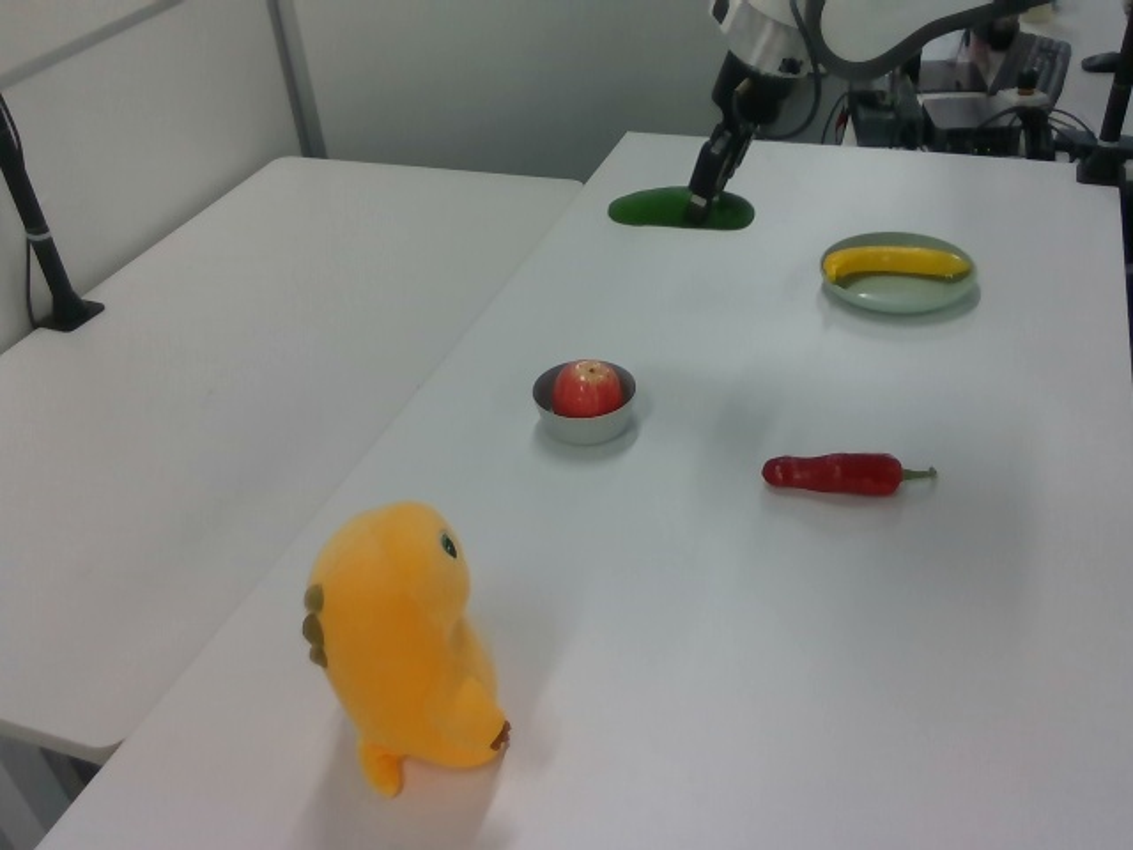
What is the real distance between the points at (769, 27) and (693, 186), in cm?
17.3
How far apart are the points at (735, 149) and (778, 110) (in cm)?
5.7
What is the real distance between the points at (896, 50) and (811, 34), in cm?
7.5
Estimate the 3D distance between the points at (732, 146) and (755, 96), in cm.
5.5
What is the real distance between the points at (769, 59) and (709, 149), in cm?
10.1
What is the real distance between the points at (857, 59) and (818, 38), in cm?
3.9
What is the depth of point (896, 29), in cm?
87.6
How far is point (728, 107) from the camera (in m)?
1.066
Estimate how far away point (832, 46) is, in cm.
90.2
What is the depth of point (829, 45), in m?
0.904
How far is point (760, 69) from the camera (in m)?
1.039
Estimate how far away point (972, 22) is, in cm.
86.2
